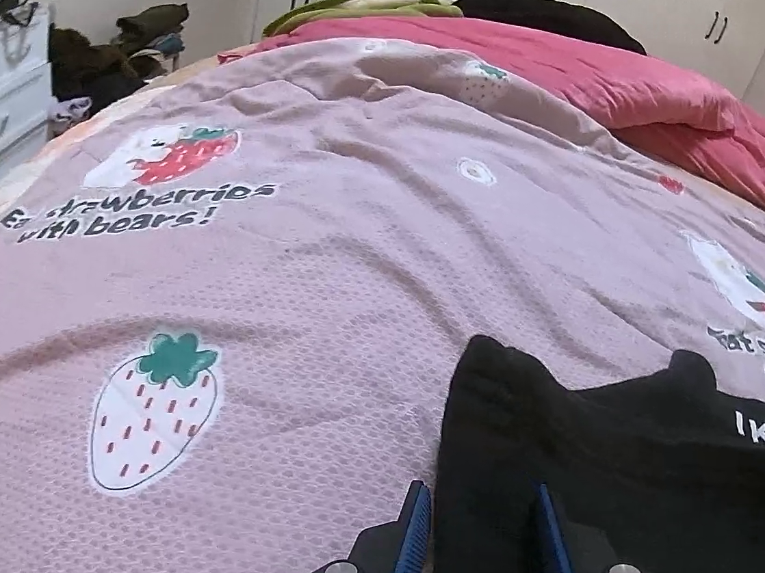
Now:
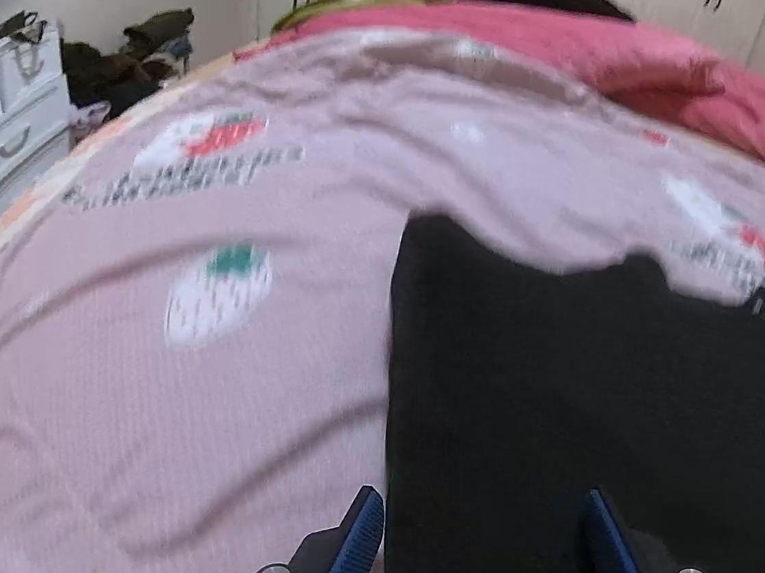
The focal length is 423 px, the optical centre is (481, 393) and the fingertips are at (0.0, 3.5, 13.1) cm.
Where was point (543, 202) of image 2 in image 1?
[570, 274]
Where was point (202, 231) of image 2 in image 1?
[142, 292]
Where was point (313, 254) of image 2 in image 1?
[281, 350]
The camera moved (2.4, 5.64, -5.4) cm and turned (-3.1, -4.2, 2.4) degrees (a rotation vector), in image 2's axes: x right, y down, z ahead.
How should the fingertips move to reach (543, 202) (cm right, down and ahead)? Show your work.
In image 1: (570, 274)
Lens distortion: noticeable, but triangulation still works here
Without the rotation = (570, 274) rotated by (3.1, 4.2, -2.4) degrees = (599, 242)
Shift in x = 599 - 543 = 56 px
Pixels from centre = 599 - 481 = 118 px
Depth = (focal length · move right - pixels from centre · move ahead) / shift = (423 · 2.4 - 118 · (-5.4)) / 56 = (1015.2 - (-637.2)) / 56 = 1652.4 / 56 = 29.5 cm
Right of the camera ≈ 4.8 cm
Down from the camera ≈ -14.6 cm
Offset = (right, down, depth) - fingertips = (4.8, -14.6, 29.5) - (0.0, 3.5, 13.1) = (4.8, -18.1, 16.4) cm
Between the fingers? no
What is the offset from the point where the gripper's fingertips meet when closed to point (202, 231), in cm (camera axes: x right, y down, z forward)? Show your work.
In image 1: (142, 292)
Lens distortion: too large to triangulate
Depth ≈ 21.6 cm
Right of the camera ≈ -18.1 cm
Down from the camera ≈ -10.5 cm
Offset = (right, down, depth) - fingertips = (-18.1, -10.5, 21.6) - (0.0, 3.5, 13.1) = (-18.1, -14.0, 8.5) cm
Between the fingers? no
